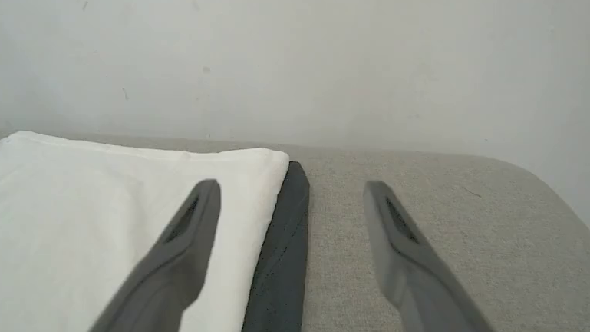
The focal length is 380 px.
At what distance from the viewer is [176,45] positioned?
0.501 m

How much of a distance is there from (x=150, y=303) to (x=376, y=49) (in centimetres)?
48.1

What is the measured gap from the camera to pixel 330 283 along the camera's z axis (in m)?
0.283

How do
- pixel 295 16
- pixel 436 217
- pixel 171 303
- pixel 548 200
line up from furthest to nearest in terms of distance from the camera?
pixel 295 16, pixel 548 200, pixel 436 217, pixel 171 303

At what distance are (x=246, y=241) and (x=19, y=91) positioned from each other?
19.02 inches

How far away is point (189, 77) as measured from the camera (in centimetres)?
52.9

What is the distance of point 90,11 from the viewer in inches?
18.74

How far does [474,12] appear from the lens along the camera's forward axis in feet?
1.529

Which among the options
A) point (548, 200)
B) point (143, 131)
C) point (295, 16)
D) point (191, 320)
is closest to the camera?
point (191, 320)

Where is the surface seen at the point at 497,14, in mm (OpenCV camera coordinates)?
(257, -193, 466)

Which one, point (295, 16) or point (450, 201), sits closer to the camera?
point (450, 201)

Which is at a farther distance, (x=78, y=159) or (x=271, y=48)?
(x=271, y=48)

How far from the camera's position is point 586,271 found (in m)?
0.326

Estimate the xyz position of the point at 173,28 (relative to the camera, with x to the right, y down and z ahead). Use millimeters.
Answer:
(-161, -181, 487)

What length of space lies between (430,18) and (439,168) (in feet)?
0.642

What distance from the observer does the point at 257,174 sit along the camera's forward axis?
37.2 cm

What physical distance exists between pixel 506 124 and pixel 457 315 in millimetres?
578

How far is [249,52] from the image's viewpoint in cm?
50.4

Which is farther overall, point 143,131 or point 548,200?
point 143,131

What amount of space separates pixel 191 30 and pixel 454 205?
1.258ft

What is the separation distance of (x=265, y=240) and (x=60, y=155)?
0.831 feet

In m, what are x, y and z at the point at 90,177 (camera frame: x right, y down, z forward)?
(-0.199, 0.011, 0.363)

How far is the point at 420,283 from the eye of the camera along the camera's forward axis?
0.081 m
